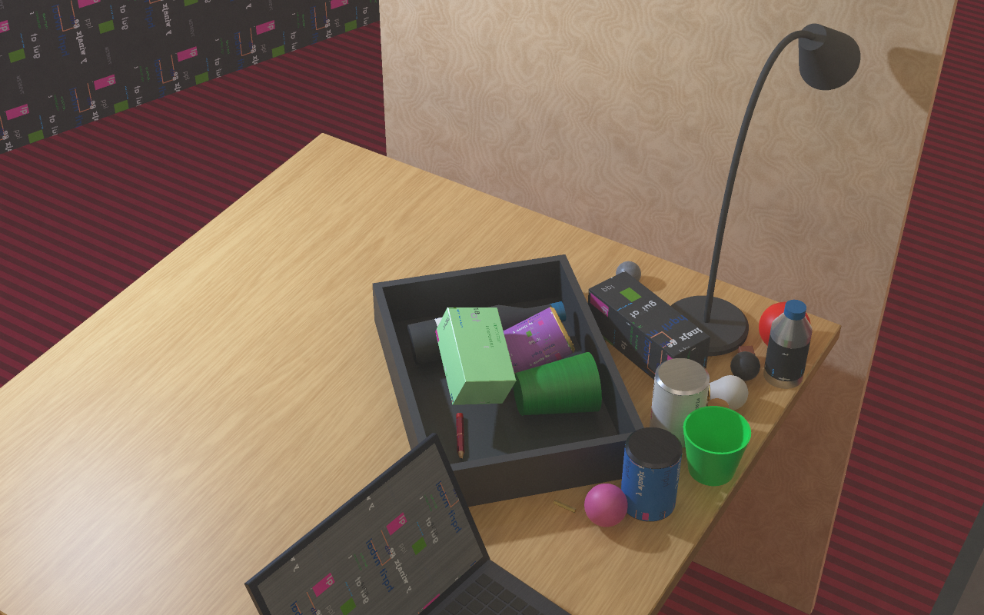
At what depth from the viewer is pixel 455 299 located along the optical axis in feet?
7.361

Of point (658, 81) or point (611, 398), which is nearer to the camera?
point (611, 398)

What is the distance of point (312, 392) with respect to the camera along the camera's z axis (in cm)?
212.9

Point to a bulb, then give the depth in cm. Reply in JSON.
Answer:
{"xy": [729, 391], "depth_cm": 207.4}

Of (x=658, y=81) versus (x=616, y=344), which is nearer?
(x=616, y=344)

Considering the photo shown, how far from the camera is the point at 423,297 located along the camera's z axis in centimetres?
222.5

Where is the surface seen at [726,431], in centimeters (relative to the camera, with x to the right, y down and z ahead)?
(32.1, 17.0, 201.4)

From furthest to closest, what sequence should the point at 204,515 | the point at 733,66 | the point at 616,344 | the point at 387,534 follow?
the point at 733,66
the point at 616,344
the point at 204,515
the point at 387,534

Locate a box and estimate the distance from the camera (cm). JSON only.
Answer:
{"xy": [644, 324], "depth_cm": 213.7}

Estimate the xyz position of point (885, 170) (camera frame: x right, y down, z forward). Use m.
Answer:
(0.613, -0.214, 2.296)

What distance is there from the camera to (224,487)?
198.8 centimetres

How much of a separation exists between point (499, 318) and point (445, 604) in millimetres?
430

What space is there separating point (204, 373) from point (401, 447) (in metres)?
0.332

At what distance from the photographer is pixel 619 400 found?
79.72 inches

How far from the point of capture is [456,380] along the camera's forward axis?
79.31 inches

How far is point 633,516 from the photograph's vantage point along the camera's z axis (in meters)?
1.945

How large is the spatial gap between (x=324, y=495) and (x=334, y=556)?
0.885ft

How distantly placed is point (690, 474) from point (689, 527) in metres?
0.094

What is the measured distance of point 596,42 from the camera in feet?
8.059
